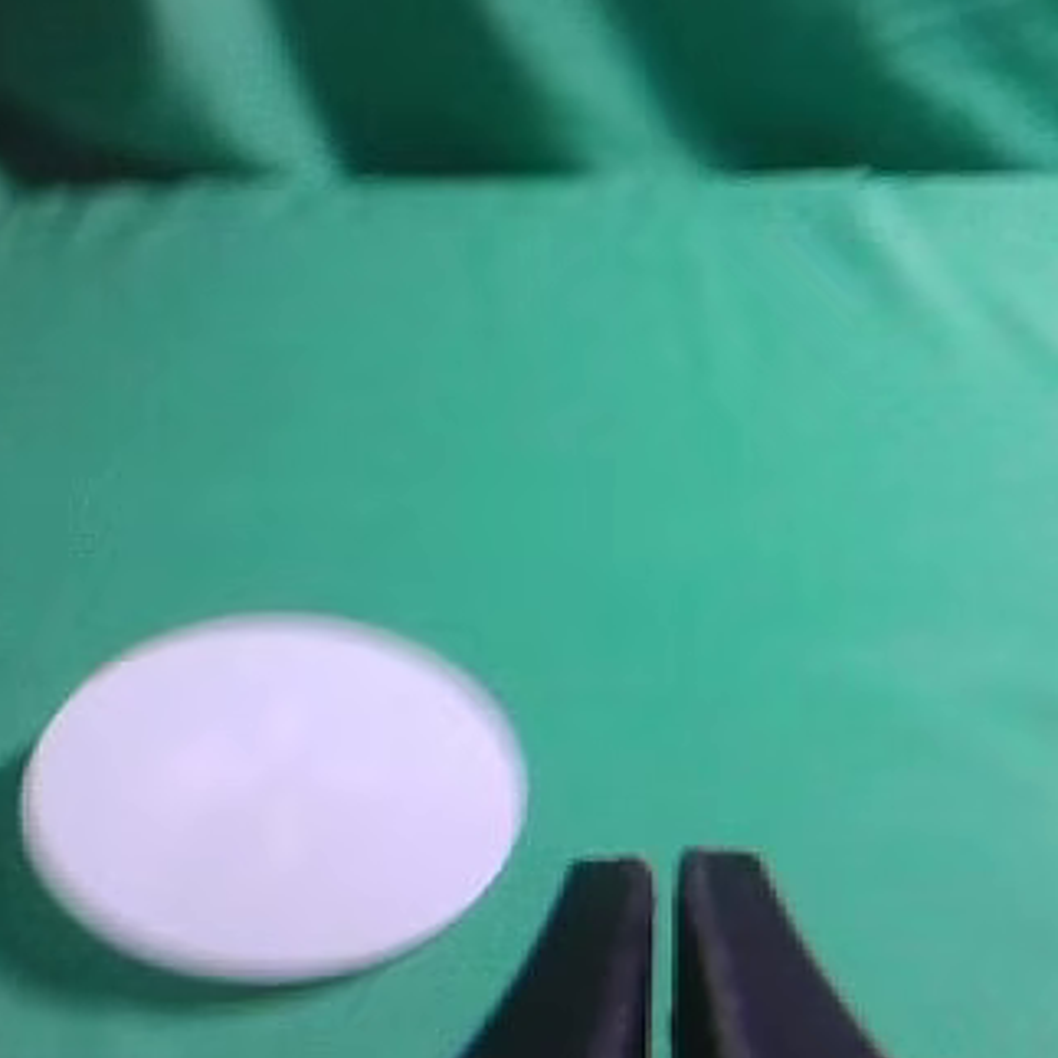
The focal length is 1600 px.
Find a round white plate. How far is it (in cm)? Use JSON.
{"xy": [270, 797], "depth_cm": 34.2}
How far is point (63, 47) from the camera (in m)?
0.539
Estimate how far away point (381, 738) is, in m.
0.360
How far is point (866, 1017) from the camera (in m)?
0.313
